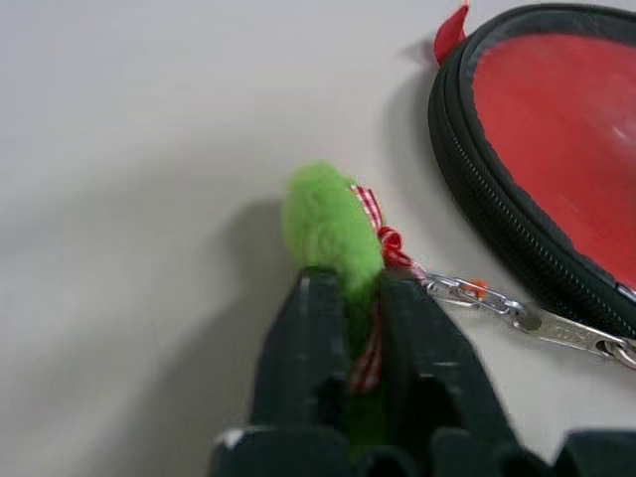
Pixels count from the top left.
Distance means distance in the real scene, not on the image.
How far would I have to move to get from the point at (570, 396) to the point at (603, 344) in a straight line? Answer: About 18 millimeters, straight-line.
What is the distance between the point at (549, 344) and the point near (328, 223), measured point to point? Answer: Looks like 76 millimeters.
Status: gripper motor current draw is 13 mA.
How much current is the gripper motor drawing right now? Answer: The gripper motor is drawing 13 mA.
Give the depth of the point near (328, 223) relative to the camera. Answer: Estimated at 96 millimeters.
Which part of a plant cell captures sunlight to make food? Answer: The chloroplast
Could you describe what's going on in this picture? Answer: Dark gripper fingers are closed around a fuzzy green object with a red and white checked ribbon, above a pale, plain surface. A metal clasp leads from it toward a rounded red case with black zipped edging at the upper right.
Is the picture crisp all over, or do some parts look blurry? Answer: Some parts are blurry, especially the gripper up close
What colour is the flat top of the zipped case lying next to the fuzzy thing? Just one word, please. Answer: Red
